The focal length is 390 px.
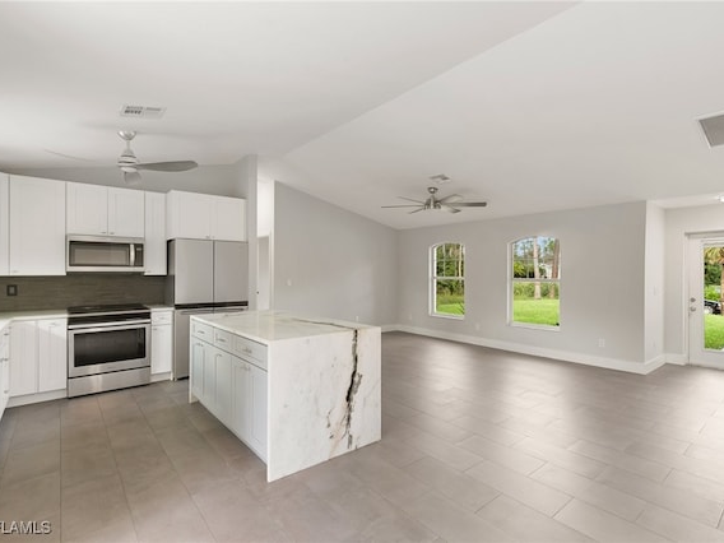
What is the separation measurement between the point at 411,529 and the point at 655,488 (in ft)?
5.50

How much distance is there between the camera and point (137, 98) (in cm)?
298

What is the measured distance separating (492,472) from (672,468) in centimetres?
130

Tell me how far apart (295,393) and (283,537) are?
853mm

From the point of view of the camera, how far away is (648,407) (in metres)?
3.96

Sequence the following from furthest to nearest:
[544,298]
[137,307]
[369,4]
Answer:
[544,298] > [137,307] > [369,4]

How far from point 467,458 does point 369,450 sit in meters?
0.75

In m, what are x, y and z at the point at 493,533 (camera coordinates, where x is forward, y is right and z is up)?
(2.04, 0.70, -1.39)

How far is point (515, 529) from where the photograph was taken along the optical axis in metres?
2.07

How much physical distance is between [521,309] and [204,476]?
587cm

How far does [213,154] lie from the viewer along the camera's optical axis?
5.26 meters

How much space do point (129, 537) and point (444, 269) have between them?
717cm

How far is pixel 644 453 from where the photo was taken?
294 centimetres

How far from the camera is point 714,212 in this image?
18.1 feet

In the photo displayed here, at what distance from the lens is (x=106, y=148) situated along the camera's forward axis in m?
4.12

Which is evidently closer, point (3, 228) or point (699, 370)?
point (3, 228)

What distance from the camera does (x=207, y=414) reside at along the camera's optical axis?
3795 mm

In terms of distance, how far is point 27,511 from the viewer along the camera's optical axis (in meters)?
2.28

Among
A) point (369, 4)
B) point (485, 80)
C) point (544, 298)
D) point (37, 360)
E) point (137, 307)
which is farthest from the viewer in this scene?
point (544, 298)

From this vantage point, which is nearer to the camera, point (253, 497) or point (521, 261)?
point (253, 497)

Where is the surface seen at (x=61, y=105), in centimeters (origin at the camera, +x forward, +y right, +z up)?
(293, -223, 124)

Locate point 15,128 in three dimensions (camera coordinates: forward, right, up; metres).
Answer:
(3.29, -2.88, 1.19)

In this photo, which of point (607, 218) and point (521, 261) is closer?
point (607, 218)
